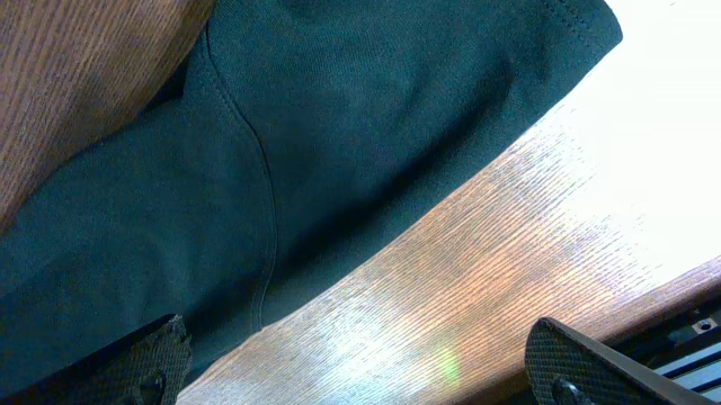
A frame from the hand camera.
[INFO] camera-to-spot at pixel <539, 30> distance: 12.4 centimetres.
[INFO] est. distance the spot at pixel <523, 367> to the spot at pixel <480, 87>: 17.1 centimetres.
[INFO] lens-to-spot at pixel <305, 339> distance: 21.4 centimetres.
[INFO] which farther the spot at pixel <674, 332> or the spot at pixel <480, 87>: The spot at pixel <674, 332>.
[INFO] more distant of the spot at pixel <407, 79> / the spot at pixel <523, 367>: The spot at pixel <523, 367>.
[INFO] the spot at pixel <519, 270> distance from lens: 17.9 centimetres.
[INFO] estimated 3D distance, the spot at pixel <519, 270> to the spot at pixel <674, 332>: 8.8 centimetres.
